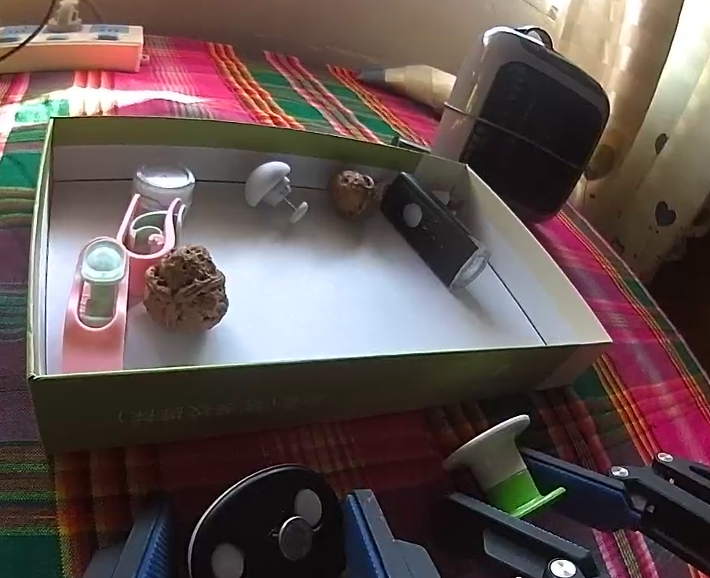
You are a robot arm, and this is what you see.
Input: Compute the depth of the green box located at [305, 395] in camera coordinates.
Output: 13.3cm
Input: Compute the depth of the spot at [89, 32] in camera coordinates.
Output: 32.7cm
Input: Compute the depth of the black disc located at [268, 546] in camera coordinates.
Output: 10.0cm
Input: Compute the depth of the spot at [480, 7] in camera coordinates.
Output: 60.0cm
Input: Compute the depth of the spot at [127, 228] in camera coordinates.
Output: 16.4cm
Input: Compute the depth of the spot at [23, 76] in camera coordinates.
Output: 28.4cm
